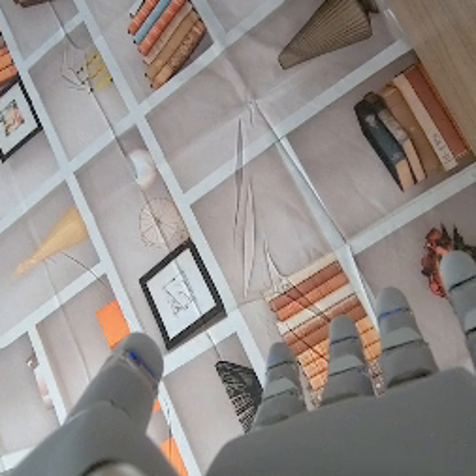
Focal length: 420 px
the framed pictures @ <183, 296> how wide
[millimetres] Roughly 95 millimetres.
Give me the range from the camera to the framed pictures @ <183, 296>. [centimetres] Roughly 56.9 centimetres.
